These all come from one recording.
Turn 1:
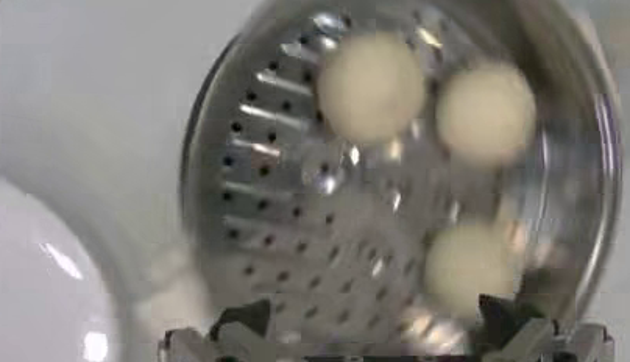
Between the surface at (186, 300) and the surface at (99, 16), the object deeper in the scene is the surface at (99, 16).
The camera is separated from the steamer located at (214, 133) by 33.9 centimetres.
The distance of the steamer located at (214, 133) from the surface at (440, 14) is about 18.6 centimetres.
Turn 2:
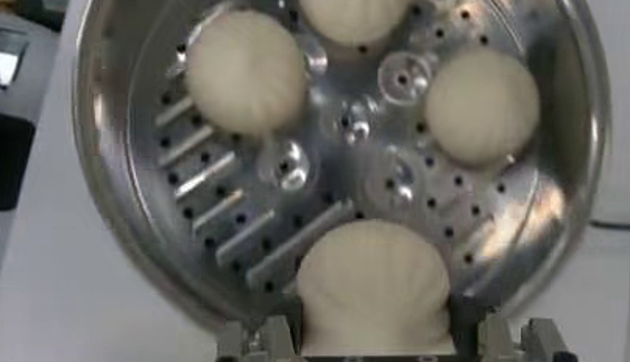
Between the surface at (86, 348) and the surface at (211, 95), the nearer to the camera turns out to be the surface at (211, 95).
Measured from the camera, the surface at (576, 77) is 29.7 centimetres away.
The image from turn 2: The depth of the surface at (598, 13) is 52.8 centimetres.
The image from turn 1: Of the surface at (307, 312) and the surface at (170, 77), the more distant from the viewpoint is the surface at (170, 77).
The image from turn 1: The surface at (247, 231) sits 35.5 centimetres from the camera.
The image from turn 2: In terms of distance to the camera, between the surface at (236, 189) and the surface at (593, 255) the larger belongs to the surface at (593, 255).
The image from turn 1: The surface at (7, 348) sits 44.7 centimetres from the camera.
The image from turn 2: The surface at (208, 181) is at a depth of 33.8 centimetres.
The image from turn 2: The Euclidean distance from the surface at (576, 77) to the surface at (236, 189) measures 22.2 centimetres.
